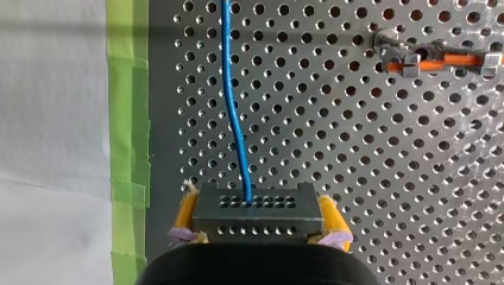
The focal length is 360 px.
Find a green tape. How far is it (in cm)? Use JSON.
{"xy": [127, 119], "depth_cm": 35.0}
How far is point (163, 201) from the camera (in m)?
0.374
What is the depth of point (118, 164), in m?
0.370
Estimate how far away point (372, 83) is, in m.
0.294
